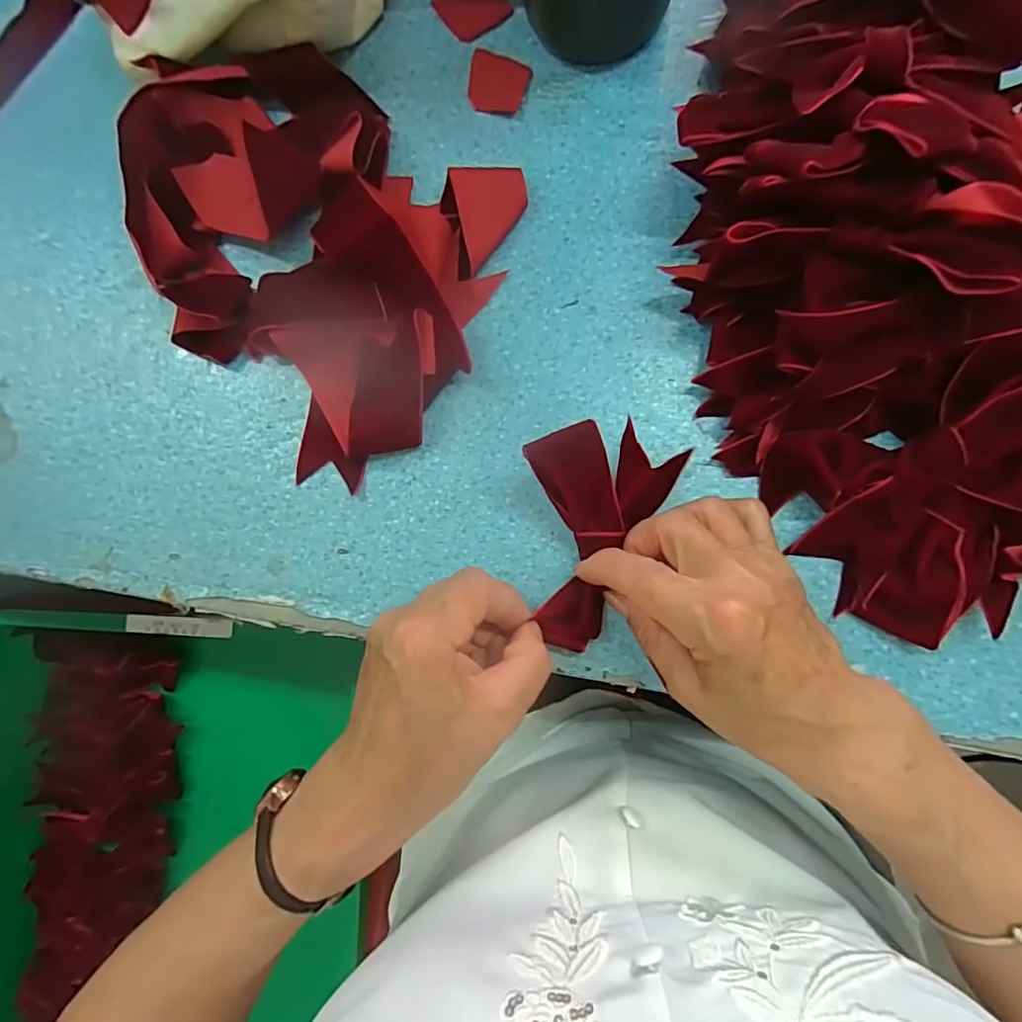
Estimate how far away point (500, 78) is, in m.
0.316
